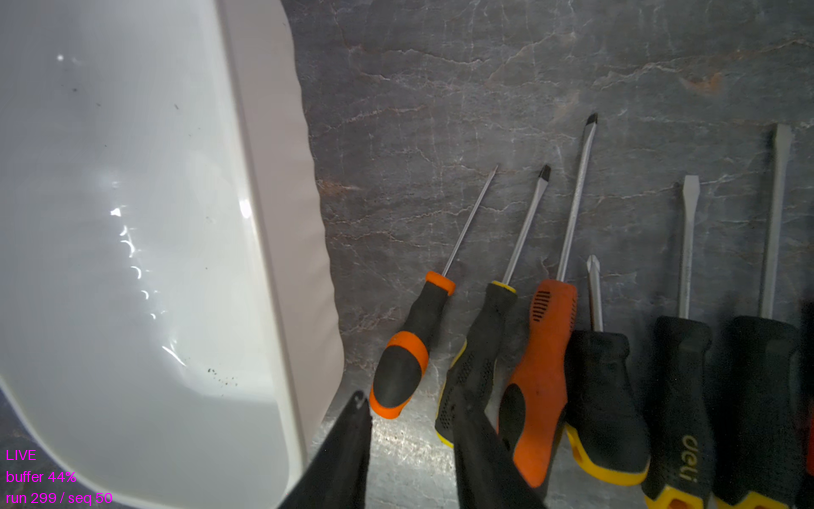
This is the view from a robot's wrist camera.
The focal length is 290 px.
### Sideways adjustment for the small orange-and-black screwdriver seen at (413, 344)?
0.2cm right

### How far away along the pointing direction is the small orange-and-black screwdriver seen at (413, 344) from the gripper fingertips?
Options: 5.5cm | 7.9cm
5.5cm

